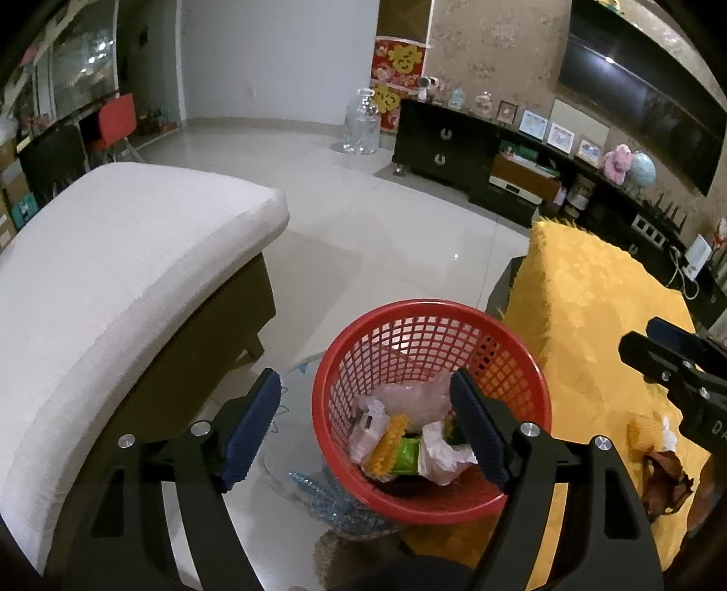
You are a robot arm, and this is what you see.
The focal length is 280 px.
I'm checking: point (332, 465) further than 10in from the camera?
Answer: no
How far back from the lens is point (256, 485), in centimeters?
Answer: 45.2
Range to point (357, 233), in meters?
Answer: 1.017
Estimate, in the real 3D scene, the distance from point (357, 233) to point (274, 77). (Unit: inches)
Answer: 71.4
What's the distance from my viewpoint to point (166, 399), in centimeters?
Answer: 32.6
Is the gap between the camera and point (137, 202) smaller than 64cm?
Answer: yes
